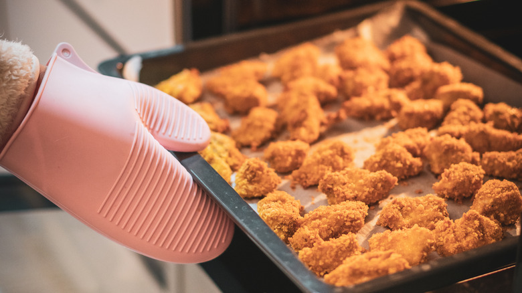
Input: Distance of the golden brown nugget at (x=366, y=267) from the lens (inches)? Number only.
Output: 20.5
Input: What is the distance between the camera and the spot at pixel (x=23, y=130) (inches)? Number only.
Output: 21.2
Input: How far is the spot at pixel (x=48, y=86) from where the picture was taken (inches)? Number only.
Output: 21.7
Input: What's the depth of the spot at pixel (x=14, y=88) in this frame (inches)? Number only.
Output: 21.0
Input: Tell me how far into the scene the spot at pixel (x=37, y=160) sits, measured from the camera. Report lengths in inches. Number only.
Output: 21.5
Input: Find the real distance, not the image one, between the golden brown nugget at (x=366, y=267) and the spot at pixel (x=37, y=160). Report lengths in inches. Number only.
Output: 10.1
